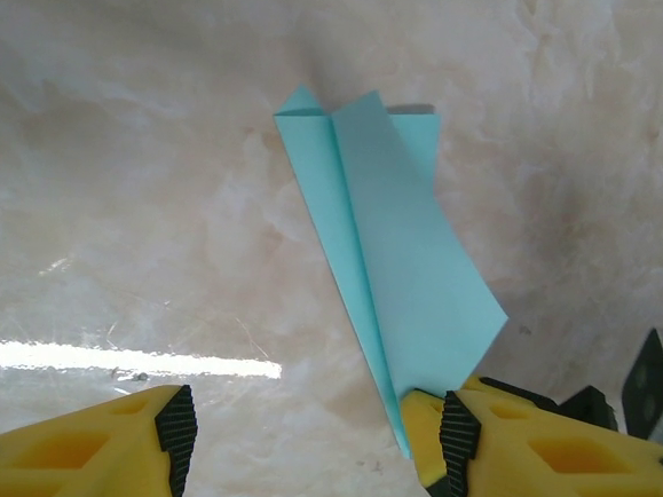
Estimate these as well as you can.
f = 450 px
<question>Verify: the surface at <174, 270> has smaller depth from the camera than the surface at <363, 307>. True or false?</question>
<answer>True</answer>
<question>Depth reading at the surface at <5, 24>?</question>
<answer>11.8 cm</answer>
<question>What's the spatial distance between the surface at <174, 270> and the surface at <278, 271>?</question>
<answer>4.2 cm</answer>
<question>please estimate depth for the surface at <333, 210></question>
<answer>18.9 cm</answer>
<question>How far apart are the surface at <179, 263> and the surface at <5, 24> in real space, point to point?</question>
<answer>8.7 cm</answer>
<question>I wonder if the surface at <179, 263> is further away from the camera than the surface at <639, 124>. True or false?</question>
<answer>False</answer>
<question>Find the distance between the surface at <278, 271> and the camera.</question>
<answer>18.5 cm</answer>
